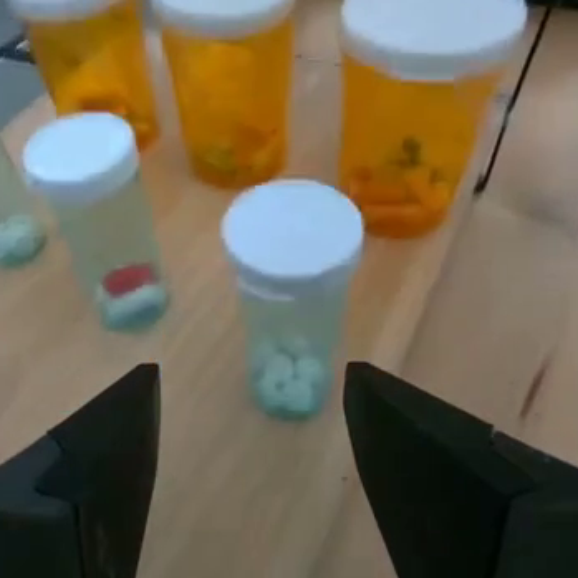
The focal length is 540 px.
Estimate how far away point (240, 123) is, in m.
0.181
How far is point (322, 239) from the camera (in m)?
0.098
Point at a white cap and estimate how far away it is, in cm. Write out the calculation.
Pixel: (426, 40)
Endpoints: (343, 40), (515, 40)
Apparent span = 515 - 343 = 172 px
Actual span ≈ 4.1 cm
Distance = focal length × actual span / apparent span = 540 × 4.1 / 172 = 12.9 cm
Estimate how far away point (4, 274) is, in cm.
18.8
